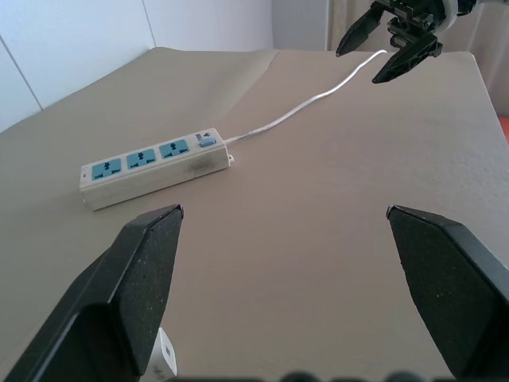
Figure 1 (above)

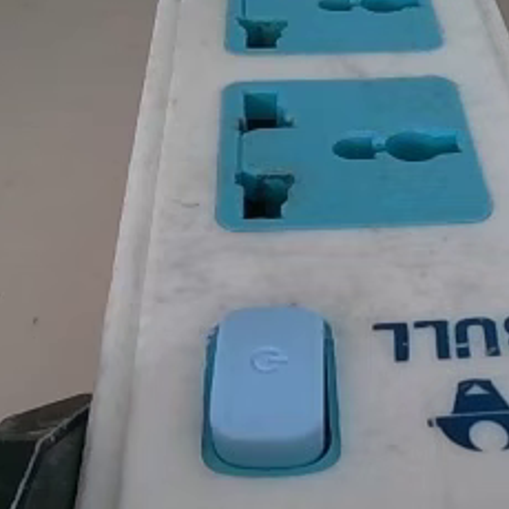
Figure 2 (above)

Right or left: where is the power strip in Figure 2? right
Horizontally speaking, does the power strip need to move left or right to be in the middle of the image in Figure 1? right
